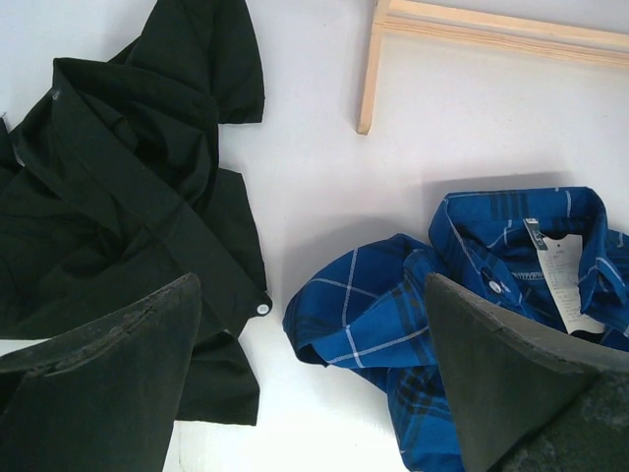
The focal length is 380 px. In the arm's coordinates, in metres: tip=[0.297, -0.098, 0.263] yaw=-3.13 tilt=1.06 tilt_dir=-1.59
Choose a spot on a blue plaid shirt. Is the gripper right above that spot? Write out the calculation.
Blue plaid shirt: at (357, 319)
Where the gripper would land: (303, 298)
Offset right in the image ≈ 0.042 m
Offset up in the image ≈ -0.017 m
Image right, in the arm's axes = (cos(yaw), sin(yaw)) = (cos(-3.13), sin(-3.13)) = (-1.000, -0.012)
Image up, in the arm's axes = (-sin(yaw), cos(yaw)) = (0.012, -1.000)
Move = offset right × image right + offset up × image up = 0.042 × (-1.000, -0.012) + (-0.017) × (0.012, -1.000) = (-0.042, 0.016) m
Target = tip + move = (0.297, -0.098) + (-0.042, 0.016) = (0.255, -0.082) m
Length of the move = √((-0.042)² + 0.016²) = 0.045 m
Lined up (within 0.02 m)? 0.045 ≥ 0.02, so no
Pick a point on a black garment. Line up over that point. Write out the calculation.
Black garment: at (123, 206)
Where the gripper would land: (303, 298)
Offset right in the image ≈ -0.147 m
Offset up in the image ≈ 0.074 m
Image right, in the arm's axes = (cos(yaw), sin(yaw)) = (cos(-3.13), sin(-3.13)) = (-1.000, -0.012)
Image up, in the arm's axes = (-sin(yaw), cos(yaw)) = (0.012, -1.000)
Move = offset right × image right + offset up × image up = -0.147 × (-1.000, -0.012) + 0.074 × (0.012, -1.000) = (0.148, -0.072) m
Target = tip + move = (0.297, -0.098) + (0.148, -0.072) = (0.445, -0.170) m
Length of the move = √(0.148² + (-0.072)²) = 0.165 m
Lined up before moving (within 0.02 m)? 0.165 ≥ 0.02, so no
